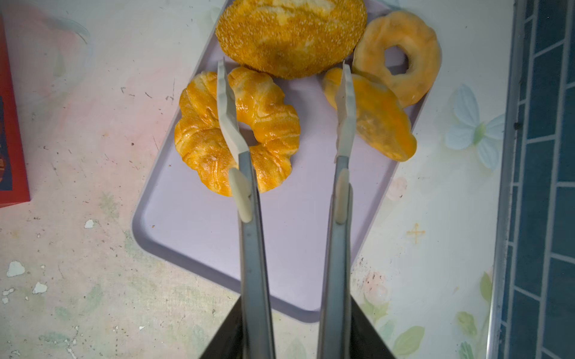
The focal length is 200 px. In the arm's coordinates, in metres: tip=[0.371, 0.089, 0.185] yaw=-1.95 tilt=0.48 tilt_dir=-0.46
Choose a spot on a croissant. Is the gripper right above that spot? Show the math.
Croissant: at (270, 117)
Spot straight below the gripper: (284, 231)
Error right in the image ≈ -0.016 m
Error up in the image ≈ 0.123 m
Image right, in the arm's axes = (cos(yaw), sin(yaw)) = (cos(-1.95), sin(-1.95)) = (-0.370, -0.929)
Image up, in the arm's axes = (-sin(yaw), cos(yaw)) = (0.929, -0.370)
Move = error right × image right + error up × image up = -0.016 × (-0.370, -0.929) + 0.123 × (0.929, -0.370) = (0.120, -0.031) m
Goal = tip + move = (0.371, 0.089) + (0.120, -0.031) = (0.491, 0.058) m
Distance to move = √(0.120² + (-0.031)²) = 0.124 m
Lined up (within 0.02 m)? 0.124 ≥ 0.02, so no
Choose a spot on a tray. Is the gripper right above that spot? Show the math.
Tray: at (184, 221)
Spot straight below the gripper: (284, 231)
Error right in the image ≈ -0.126 m
Error up in the image ≈ 0.013 m
Image right, in the arm's axes = (cos(yaw), sin(yaw)) = (cos(-1.95), sin(-1.95)) = (-0.370, -0.929)
Image up, in the arm's axes = (-sin(yaw), cos(yaw)) = (0.929, -0.370)
Move = error right × image right + error up × image up = -0.126 × (-0.370, -0.929) + 0.013 × (0.929, -0.370) = (0.059, 0.112) m
Goal = tip + move = (0.371, 0.089) + (0.059, 0.112) = (0.430, 0.201) m
Distance to move = √(0.059² + 0.112²) = 0.127 m
Lined up (within 0.02 m)? 0.127 ≥ 0.02, so no
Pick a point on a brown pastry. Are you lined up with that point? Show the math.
Brown pastry: at (290, 39)
Spot straight below the gripper: (284, 231)
Error right in the image ≈ 0.005 m
Error up in the image ≈ 0.190 m
Image right, in the arm's axes = (cos(yaw), sin(yaw)) = (cos(-1.95), sin(-1.95)) = (-0.370, -0.929)
Image up, in the arm's axes = (-sin(yaw), cos(yaw)) = (0.929, -0.370)
Move = error right × image right + error up × image up = 0.005 × (-0.370, -0.929) + 0.190 × (0.929, -0.370) = (0.175, -0.075) m
Goal = tip + move = (0.371, 0.089) + (0.175, -0.075) = (0.546, 0.014) m
Distance to move = √(0.175² + (-0.075)²) = 0.190 m
Lined up (within 0.02 m)? 0.190 ≥ 0.02, so no
